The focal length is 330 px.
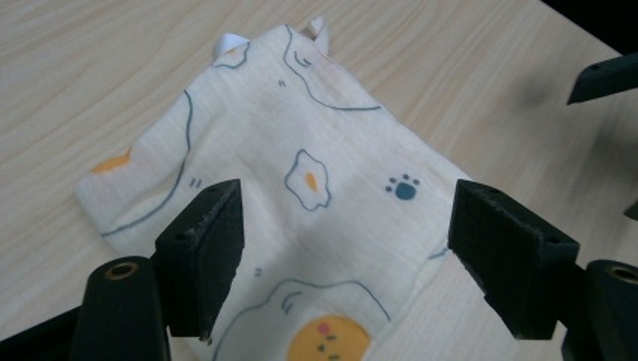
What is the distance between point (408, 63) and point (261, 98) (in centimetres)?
11.0

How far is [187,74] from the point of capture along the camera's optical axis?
0.618 ft

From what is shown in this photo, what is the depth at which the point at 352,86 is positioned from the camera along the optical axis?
0.593 feet

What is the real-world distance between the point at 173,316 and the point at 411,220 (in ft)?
0.401

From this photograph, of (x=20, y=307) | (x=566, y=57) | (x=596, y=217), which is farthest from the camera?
(x=566, y=57)

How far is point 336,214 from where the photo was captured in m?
0.158

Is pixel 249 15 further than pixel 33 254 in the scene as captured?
Yes

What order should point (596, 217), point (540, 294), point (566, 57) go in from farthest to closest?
1. point (566, 57)
2. point (596, 217)
3. point (540, 294)

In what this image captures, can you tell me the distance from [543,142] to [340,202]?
0.503ft

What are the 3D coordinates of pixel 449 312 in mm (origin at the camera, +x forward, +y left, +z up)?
(162, -65, -66)

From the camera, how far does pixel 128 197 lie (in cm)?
13.9

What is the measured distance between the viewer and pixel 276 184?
156mm

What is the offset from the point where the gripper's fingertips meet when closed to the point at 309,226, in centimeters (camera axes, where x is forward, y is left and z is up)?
(3.9, 1.4, -1.4)

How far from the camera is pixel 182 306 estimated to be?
6.9 centimetres

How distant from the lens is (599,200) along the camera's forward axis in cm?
20.6

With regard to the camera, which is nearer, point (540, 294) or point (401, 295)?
point (540, 294)

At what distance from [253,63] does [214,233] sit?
0.407 feet

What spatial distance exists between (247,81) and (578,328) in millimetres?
163

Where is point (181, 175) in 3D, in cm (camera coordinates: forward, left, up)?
(14.8, 6.3, 0.3)

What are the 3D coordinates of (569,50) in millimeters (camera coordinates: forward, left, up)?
(256, -198, 103)

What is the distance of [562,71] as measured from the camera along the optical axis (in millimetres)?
246

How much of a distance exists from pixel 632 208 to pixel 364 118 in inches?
5.44

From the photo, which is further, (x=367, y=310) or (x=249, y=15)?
(x=249, y=15)

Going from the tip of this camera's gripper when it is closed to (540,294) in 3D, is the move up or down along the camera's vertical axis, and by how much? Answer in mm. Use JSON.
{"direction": "down", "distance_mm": 17}

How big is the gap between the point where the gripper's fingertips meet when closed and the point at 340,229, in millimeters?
44

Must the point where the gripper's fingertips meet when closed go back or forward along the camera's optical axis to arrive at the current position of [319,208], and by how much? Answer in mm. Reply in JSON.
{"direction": "forward", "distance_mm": 43}

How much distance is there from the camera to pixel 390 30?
230 mm
